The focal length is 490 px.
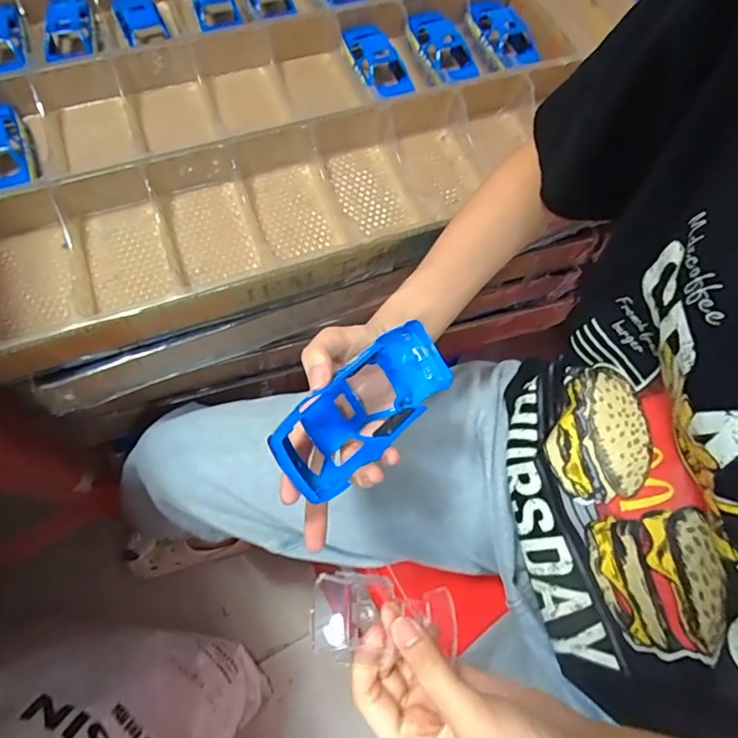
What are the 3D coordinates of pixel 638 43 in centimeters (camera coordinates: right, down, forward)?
(14.3, -17.4, 25.8)

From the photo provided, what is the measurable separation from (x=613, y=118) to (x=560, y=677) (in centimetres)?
39.4

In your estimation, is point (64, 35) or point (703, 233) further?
point (64, 35)

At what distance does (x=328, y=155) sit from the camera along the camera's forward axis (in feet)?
1.621

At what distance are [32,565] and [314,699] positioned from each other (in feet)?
1.688

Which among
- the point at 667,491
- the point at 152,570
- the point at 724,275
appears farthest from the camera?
the point at 152,570

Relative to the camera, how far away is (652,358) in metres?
0.351

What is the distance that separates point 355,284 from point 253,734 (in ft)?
2.573

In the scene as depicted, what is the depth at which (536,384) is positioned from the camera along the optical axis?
437mm

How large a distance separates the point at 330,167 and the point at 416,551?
1.273 feet

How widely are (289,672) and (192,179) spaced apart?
2.688ft

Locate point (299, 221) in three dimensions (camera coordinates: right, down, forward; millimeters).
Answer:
(-70, -148, 473)

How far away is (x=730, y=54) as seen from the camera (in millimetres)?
220

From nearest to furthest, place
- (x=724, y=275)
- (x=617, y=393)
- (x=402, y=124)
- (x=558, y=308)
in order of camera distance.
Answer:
(x=724, y=275), (x=617, y=393), (x=402, y=124), (x=558, y=308)

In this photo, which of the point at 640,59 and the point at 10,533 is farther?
the point at 10,533

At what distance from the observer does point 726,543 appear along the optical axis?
264mm

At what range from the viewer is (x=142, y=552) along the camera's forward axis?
2.798ft

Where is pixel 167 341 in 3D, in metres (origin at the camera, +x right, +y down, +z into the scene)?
(-0.178, -0.025, 0.418)

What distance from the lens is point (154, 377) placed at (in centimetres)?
44.5

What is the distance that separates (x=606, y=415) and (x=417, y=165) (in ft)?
1.023

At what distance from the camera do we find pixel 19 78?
434 mm

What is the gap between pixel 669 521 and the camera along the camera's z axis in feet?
1.099

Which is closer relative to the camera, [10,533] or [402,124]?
[402,124]
